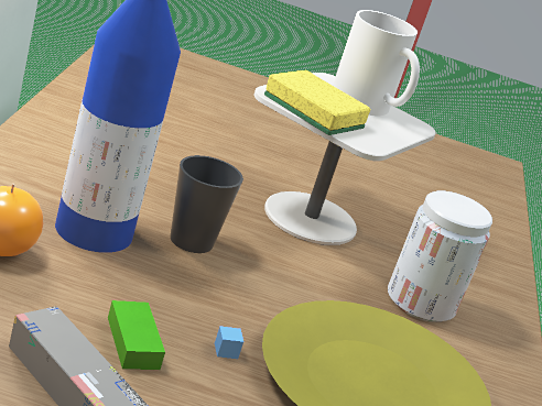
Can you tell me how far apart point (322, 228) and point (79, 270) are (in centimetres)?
34.9

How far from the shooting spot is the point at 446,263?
1197 mm

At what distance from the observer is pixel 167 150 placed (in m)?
1.446

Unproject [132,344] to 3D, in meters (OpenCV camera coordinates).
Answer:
(-0.130, 0.134, 1.007)

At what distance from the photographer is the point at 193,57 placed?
5.845 feet

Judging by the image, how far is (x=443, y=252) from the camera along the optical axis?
119.2 centimetres

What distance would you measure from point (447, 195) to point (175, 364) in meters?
0.395

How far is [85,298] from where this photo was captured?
1089 mm

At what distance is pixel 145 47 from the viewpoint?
3.509 feet

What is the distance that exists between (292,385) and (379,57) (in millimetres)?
446

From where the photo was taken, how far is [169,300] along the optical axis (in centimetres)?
112.8

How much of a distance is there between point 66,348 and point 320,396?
0.256 metres

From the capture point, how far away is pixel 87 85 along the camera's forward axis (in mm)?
1111

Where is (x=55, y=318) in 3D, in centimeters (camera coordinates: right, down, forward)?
(-19.8, 10.6, 98.2)

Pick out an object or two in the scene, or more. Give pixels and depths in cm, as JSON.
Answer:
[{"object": "cup", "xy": [203, 201], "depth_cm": 118.8}, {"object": "jar", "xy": [440, 256], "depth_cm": 119.6}, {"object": "box", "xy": [89, 391], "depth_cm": 90.6}, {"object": "bottle", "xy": [120, 119], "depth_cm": 109.9}]
